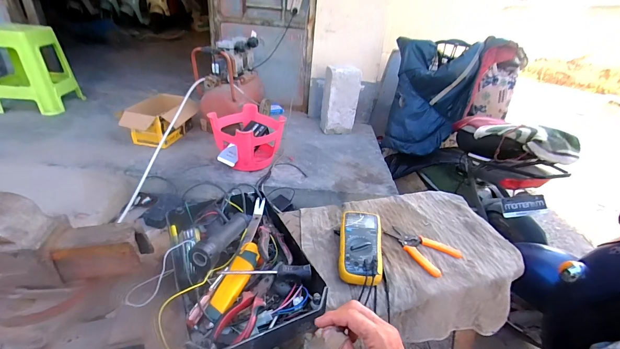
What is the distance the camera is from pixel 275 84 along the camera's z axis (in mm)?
2153

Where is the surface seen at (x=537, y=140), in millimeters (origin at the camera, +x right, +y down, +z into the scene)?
(867, -129, 1128)

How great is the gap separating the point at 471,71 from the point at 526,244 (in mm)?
975

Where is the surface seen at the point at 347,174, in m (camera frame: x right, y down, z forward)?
(0.198, -0.001, 1.568)

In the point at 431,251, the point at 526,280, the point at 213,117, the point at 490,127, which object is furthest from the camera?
the point at 213,117

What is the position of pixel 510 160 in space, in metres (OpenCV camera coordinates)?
(0.858, -0.059, 1.264)

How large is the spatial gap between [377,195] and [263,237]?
97.7 cm

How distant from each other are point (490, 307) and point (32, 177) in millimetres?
1724

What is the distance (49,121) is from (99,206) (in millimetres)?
940

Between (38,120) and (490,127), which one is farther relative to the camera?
(38,120)

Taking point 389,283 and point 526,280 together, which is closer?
point 389,283

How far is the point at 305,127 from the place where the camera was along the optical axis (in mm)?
1987

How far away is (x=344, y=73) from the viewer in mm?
1757

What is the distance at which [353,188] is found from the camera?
1.465 m

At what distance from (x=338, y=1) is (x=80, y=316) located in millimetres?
2015

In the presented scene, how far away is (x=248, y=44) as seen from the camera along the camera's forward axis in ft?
5.909

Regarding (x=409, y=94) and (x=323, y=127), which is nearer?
(x=409, y=94)

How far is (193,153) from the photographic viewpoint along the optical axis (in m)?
1.604

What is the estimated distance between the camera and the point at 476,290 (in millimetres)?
570

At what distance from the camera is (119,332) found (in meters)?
0.472

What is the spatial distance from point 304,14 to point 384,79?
0.744 m

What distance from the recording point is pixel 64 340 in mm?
461

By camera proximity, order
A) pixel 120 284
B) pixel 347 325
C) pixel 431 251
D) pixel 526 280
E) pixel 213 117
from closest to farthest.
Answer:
pixel 347 325 → pixel 120 284 → pixel 431 251 → pixel 526 280 → pixel 213 117
